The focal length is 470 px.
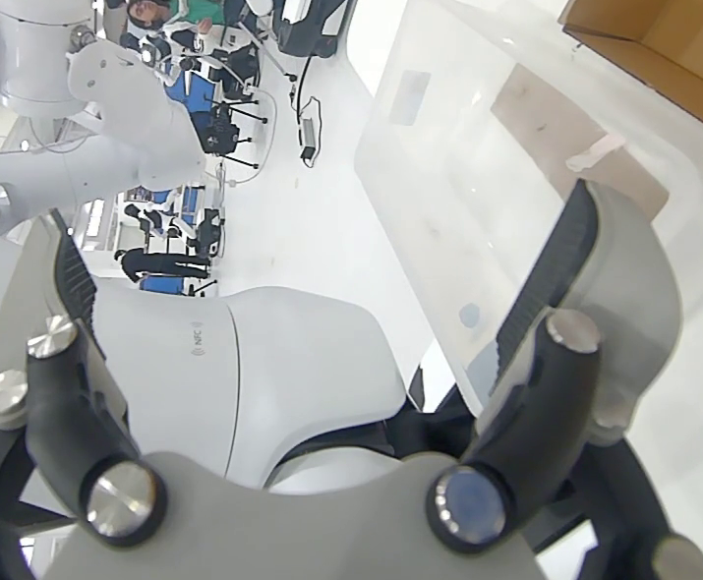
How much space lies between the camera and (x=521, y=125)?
1.337 ft

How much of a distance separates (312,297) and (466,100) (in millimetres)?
277

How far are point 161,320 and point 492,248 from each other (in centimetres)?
32.9

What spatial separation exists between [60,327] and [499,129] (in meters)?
0.43

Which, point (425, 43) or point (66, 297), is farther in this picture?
point (425, 43)

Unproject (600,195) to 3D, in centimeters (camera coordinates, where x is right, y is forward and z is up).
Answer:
(4.8, 9.3, 1.8)

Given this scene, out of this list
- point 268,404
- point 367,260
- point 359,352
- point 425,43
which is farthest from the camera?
point 367,260

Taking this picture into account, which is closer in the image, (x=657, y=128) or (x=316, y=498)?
(x=316, y=498)

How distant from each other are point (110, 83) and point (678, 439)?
47.3 cm

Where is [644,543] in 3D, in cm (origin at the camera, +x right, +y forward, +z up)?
(4.2, 7.8, -3.5)

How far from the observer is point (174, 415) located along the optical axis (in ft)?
1.46

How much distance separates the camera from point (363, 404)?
1.743ft

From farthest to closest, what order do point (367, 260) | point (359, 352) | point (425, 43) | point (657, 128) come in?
point (367, 260) → point (359, 352) → point (425, 43) → point (657, 128)

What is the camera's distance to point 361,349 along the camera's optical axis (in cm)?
56.2

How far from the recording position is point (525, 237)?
414mm

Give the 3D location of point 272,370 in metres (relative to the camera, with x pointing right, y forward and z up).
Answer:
(-0.071, 0.493, -0.079)

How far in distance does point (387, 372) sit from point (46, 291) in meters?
0.51

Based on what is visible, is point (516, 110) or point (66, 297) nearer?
point (66, 297)

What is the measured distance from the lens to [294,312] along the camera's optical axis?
53.9 cm

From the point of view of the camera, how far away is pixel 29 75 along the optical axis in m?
0.30

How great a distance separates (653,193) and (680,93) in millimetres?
90

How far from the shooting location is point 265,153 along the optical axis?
3.47 meters

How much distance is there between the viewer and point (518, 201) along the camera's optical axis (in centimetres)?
41.7
